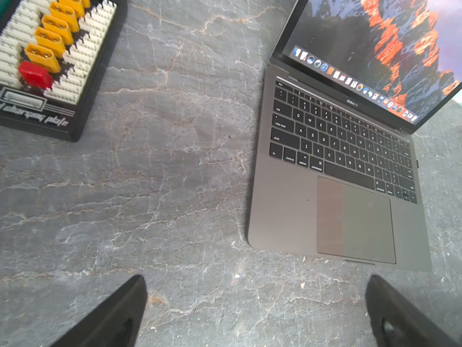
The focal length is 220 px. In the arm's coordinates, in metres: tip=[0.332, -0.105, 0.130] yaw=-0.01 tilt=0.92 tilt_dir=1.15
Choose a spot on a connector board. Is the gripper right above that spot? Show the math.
Connector board: at (57, 29)
Where the gripper would land: (191, 268)
Error right in the picture ≈ -0.126 m
Error up in the picture ≈ 0.167 m
Picture right, in the arm's axes = (cos(yaw), sin(yaw)) = (cos(-0.01), sin(-0.01)) = (1.000, -0.010)
Picture up, in the arm's axes = (-sin(yaw), cos(yaw)) = (0.010, 1.000)
Move = error right * picture right + error up * picture up = -0.126 * (1.000, -0.010) + 0.167 * (0.010, 1.000) = (-0.124, 0.168) m
New position = tip + move = (0.332, -0.105) + (-0.124, 0.168) = (0.208, 0.063) m
Length of the move = sqrt((-0.124)^2 + 0.168^2) = 0.209 m
Lined up (within 0.02 m)? 0.209 >= 0.02, so no
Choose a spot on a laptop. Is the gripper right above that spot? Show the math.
Laptop: at (389, 37)
Where the gripper would land: (191, 268)
Error right in the picture ≈ 0.205 m
Error up in the picture ≈ 0.253 m
Picture right, in the arm's axes = (cos(yaw), sin(yaw)) = (cos(-0.01), sin(-0.01)) = (1.000, -0.010)
Picture up, in the arm's axes = (-sin(yaw), cos(yaw)) = (0.010, 1.000)
Move = error right * picture right + error up * picture up = 0.205 * (1.000, -0.010) + 0.253 * (0.010, 1.000) = (0.208, 0.251) m
New position = tip + move = (0.332, -0.105) + (0.208, 0.251) = (0.540, 0.146) m
Length of the move = sqrt(0.208^2 + 0.251^2) = 0.326 m
Lined up (within 0.02 m)? 0.326 >= 0.02, so no
